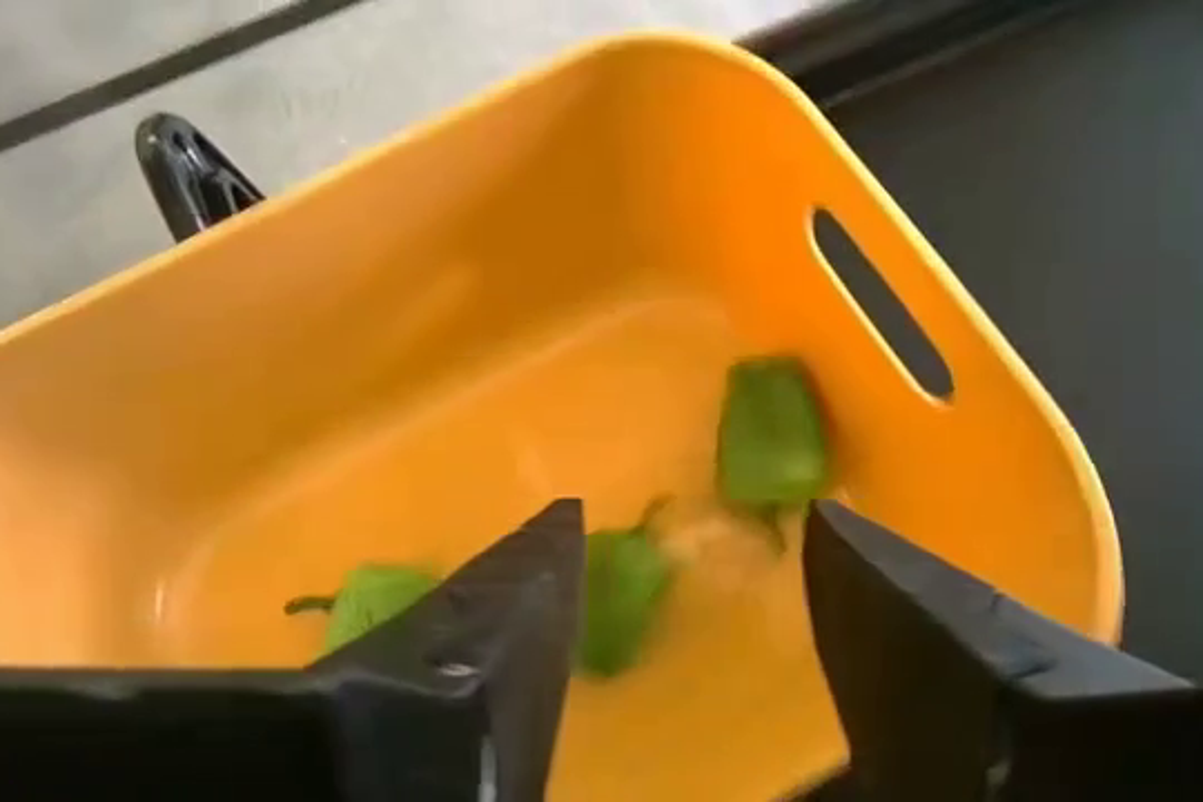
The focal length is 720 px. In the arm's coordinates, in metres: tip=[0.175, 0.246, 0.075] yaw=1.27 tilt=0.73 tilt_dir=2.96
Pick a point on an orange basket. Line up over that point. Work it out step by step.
Orange basket: at (448, 333)
Where the gripper would land: (702, 599)
Offset right in the picture ≈ -0.064 m
Offset up in the picture ≈ 0.065 m
Picture right, in the arm's axes = (cos(yaw), sin(yaw)) = (cos(1.27), sin(1.27)) = (0.296, 0.955)
Picture up, in the arm's axes = (-sin(yaw), cos(yaw)) = (-0.955, 0.296)
Move = offset right * picture right + offset up * picture up = -0.064 * (0.296, 0.955) + 0.065 * (-0.955, 0.296) = (-0.081, -0.042) m
New position = tip + move = (0.175, 0.246) + (-0.081, -0.042) = (0.094, 0.204) m
Distance to move = sqrt((-0.081)^2 + (-0.042)^2) = 0.091 m
Lined up already (within 0.02 m)? 0.091 >= 0.02, so no
